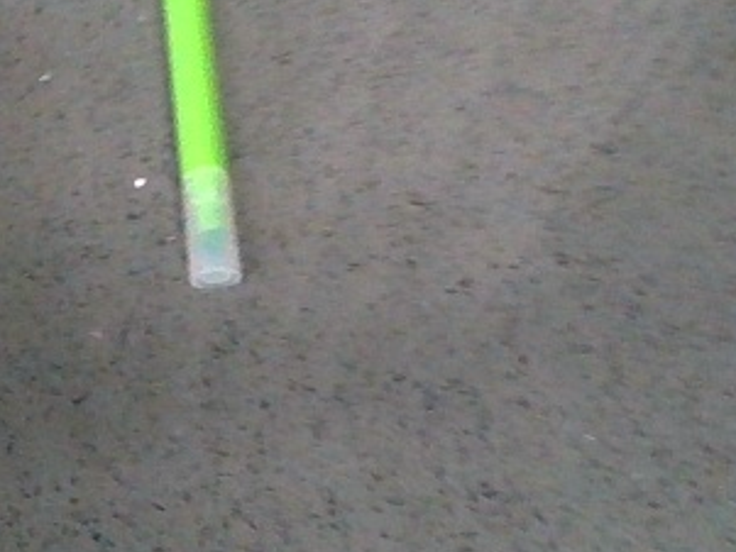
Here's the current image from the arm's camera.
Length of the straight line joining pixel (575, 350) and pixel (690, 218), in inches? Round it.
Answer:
The distance is about 3 inches.
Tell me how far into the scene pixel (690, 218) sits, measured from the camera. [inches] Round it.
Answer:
It's about 13 inches away.
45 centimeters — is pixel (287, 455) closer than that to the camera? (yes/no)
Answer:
yes
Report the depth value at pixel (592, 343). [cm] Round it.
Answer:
31 centimeters, roughly.
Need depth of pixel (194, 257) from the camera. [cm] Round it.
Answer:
Its depth is about 29 centimeters.
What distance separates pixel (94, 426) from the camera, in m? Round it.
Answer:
The camera is 0.27 meters from pixel (94, 426).
